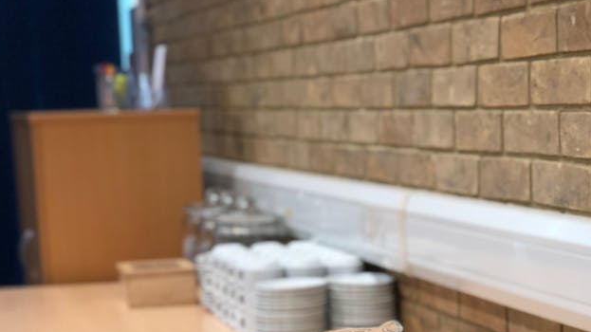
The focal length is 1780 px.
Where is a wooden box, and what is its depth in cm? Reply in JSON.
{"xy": [103, 188], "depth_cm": 419.5}
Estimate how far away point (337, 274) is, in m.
3.32
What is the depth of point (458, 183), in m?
2.92
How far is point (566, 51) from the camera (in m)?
2.49
